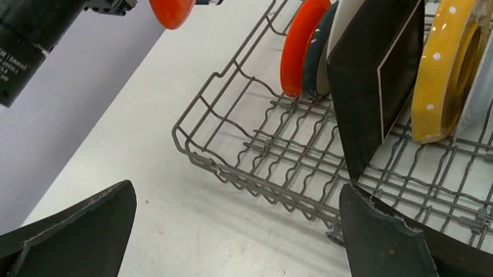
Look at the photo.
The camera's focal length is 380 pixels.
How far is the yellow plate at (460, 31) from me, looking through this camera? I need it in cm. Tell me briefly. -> Close to 33.9 cm.
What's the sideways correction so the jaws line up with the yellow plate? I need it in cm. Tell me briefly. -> Probably 19.0 cm to the right.
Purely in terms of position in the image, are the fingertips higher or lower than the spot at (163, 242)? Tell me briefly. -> In the image, the fingertips appear higher than the spot at (163, 242).
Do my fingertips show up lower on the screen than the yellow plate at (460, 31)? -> Yes.
